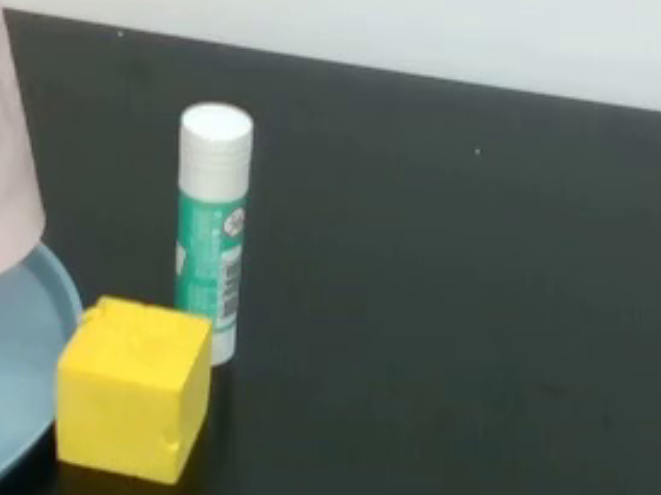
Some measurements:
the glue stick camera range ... 38 cm
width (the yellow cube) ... 4 cm
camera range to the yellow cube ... 37 cm
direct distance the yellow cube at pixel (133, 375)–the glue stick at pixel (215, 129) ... 7 cm
